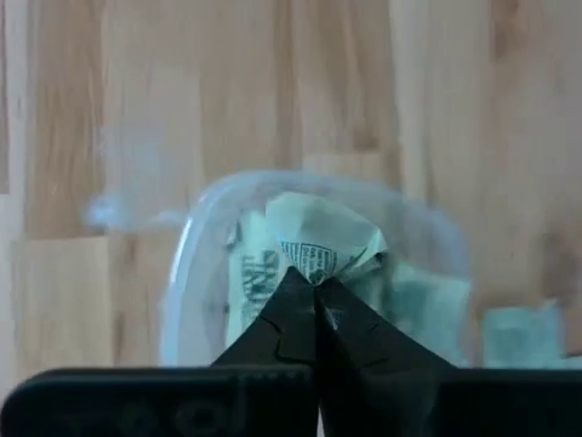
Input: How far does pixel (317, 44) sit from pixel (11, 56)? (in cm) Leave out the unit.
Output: 13.9
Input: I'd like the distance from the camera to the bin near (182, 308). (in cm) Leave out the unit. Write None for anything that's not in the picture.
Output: 16.9
